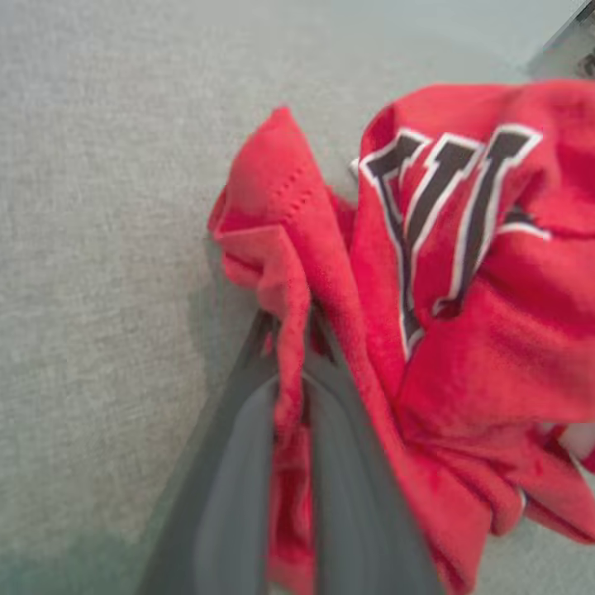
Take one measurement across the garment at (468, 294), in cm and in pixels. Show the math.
True size ≈ 13.8 cm
Endpoints: (431, 86), (510, 530)
Apparent size = √((510 - 431)² + (530 - 86)²) = 451 px
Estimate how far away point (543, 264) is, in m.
0.091
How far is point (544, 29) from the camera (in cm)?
90.6
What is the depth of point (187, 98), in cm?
18.2
